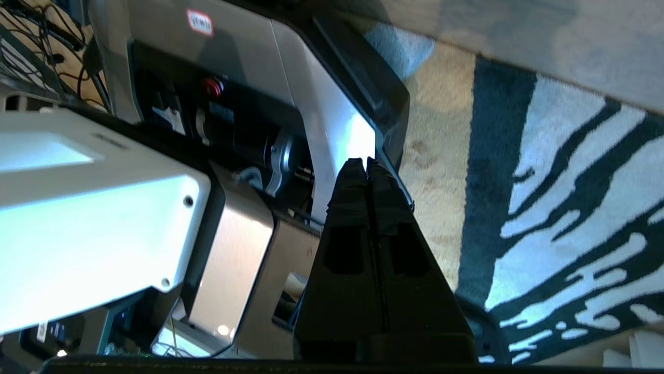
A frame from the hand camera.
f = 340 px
Compute the depth difference, the surface at (226, 78) minus the surface at (16, 256). Use inches. Just about 8.0in.
Which of the surface at (450, 159) and the surface at (213, 162) is at the greater distance from the camera? The surface at (450, 159) is the farther one.
Estimate depth: the surface at (109, 268). Use inches. It's 10.8in away.
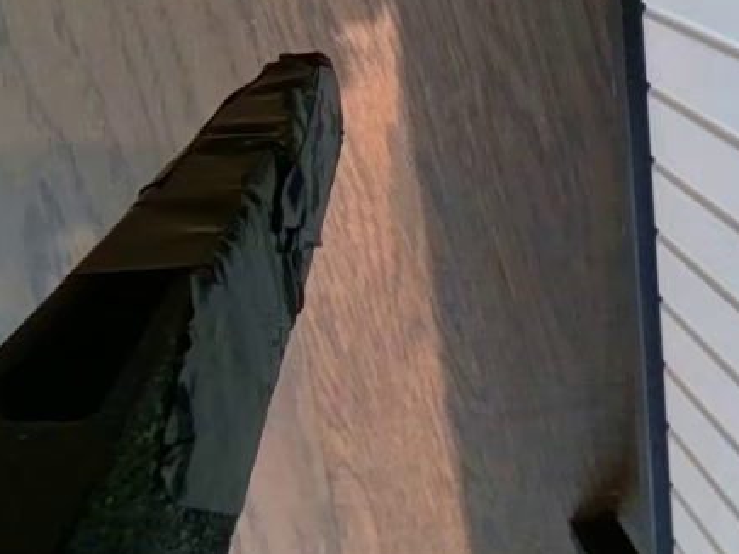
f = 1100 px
Which of the surface at (573, 366) and the surface at (146, 56) is at the greater distance from the camera? The surface at (573, 366) is the farther one.
Estimate depth: the surface at (413, 469). Use inches. It's 17.9in away.
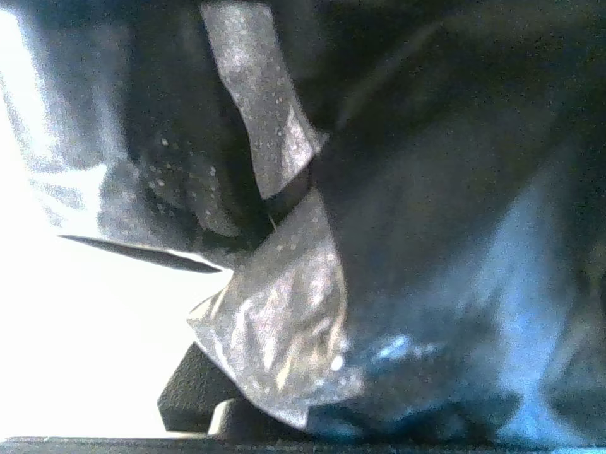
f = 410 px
Which of the surface at (104, 289) and the surface at (119, 376) is at the greater distance from the camera? The surface at (119, 376) is the farther one.
Estimate depth: the surface at (160, 305). Use inches. It's 9.9in away.
